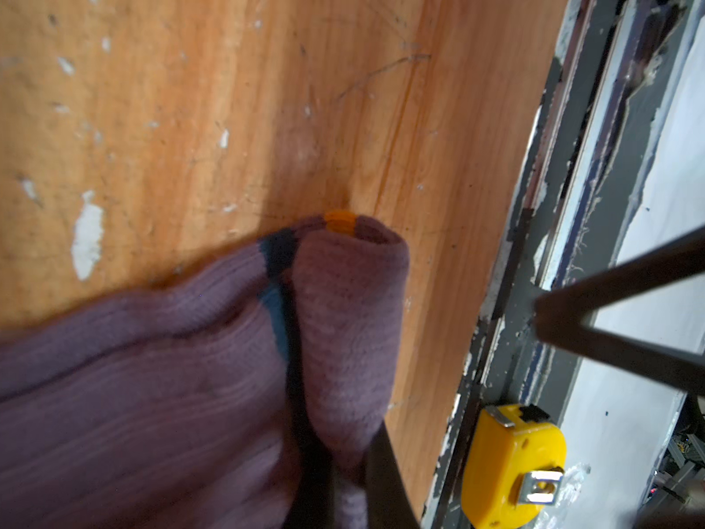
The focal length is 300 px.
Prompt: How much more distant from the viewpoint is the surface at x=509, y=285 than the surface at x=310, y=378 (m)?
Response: 0.076

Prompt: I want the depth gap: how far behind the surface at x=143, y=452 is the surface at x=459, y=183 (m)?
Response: 0.043

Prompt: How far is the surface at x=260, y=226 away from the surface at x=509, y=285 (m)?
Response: 0.126

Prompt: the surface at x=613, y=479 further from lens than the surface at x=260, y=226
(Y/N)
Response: Y

